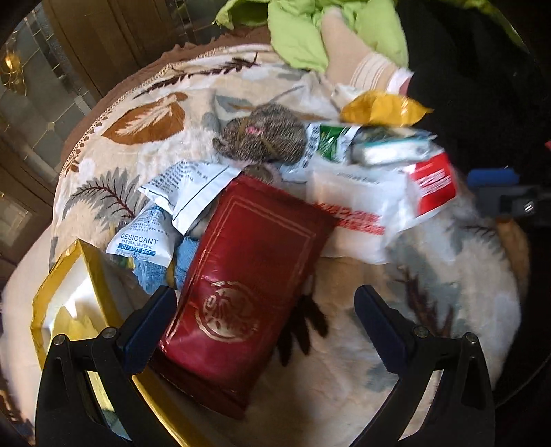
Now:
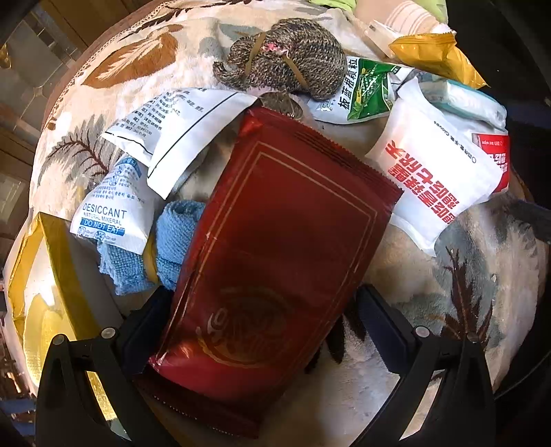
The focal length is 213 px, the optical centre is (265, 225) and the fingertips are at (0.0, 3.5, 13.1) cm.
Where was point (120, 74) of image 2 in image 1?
[138, 134]
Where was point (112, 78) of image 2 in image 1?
[130, 136]
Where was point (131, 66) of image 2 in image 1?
[147, 129]
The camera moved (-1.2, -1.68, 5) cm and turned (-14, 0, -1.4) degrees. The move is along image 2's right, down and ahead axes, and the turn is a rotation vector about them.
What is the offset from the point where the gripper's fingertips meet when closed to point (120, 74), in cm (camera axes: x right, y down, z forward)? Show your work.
Match in image 1: (138, 134)
Lens distortion: too large to triangulate
Estimated depth ~ 13.8 cm
Right of the camera ~ -15.1 cm
Down from the camera ~ -15.8 cm
From the fingertips = (right, down, depth) - fingertips = (-15.1, -15.8, 13.8) - (0.0, 3.5, 13.1) = (-15.1, -19.3, 0.7) cm
Between the fingers? no
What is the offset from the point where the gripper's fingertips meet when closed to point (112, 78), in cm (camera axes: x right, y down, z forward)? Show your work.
Match in image 1: (130, 136)
Lens distortion: too large to triangulate
Estimated depth ~ 14.0 cm
Right of the camera ~ -16.5 cm
Down from the camera ~ -15.8 cm
From the fingertips = (right, down, depth) - fingertips = (-16.5, -15.8, 14.0) - (0.0, 3.5, 13.1) = (-16.5, -19.3, 0.9) cm
Between the fingers? no
